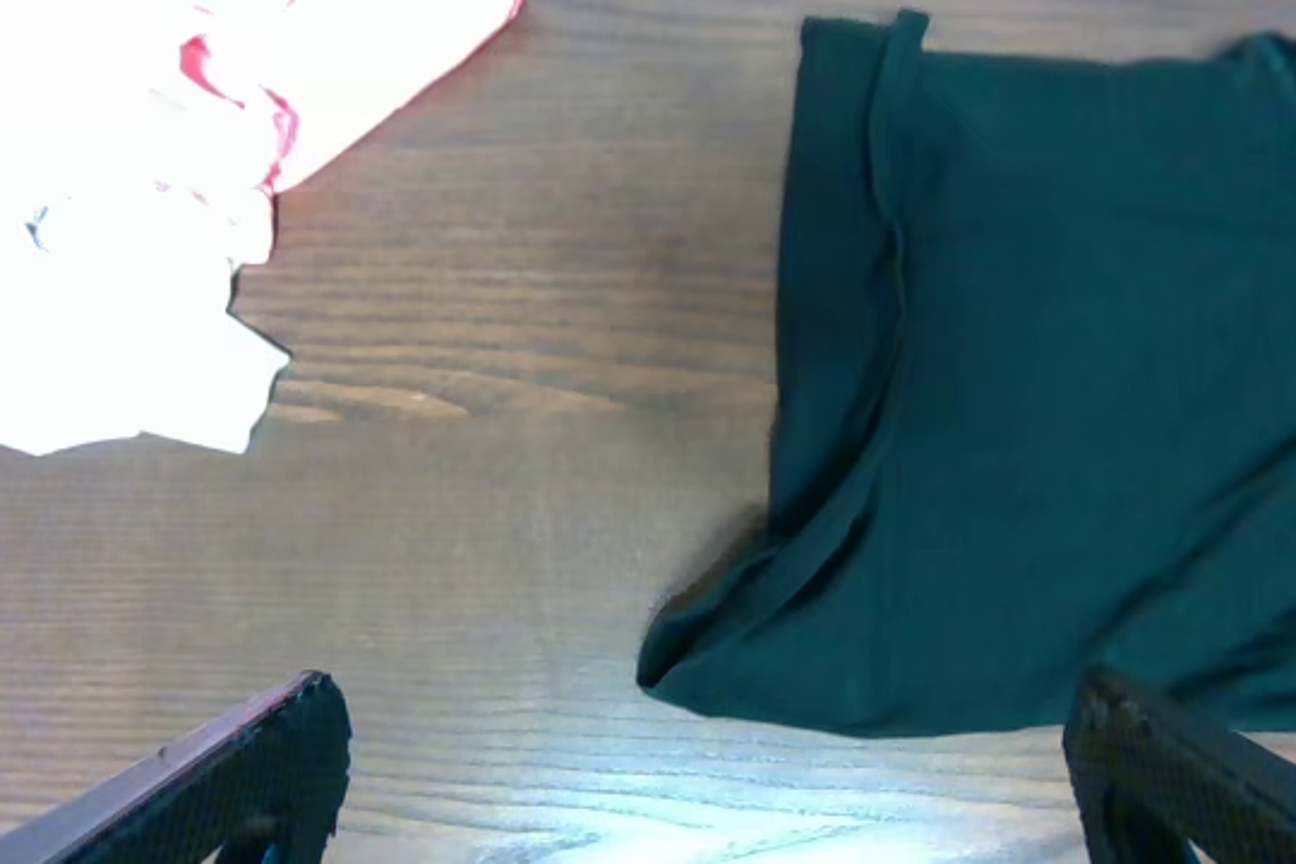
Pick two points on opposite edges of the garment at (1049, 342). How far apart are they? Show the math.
True size ≈ 31.6 cm
Edge pixels: (1045, 722), (1052, 60)
Size in the image = sqrt((1052 - 1045)^2 + (722 - 60)^2) = 662 px
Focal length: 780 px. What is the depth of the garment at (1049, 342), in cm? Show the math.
Distance = focal length * true size / size in the image = 780 * 31.6 / 662 = 37.2 cm
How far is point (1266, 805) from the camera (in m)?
0.063
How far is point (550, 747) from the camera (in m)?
0.329
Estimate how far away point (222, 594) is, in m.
0.348
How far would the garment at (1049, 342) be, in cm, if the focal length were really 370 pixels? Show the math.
Distance = focal length * true size / size in the image = 370 * 31.6 / 662 = 17.7 cm
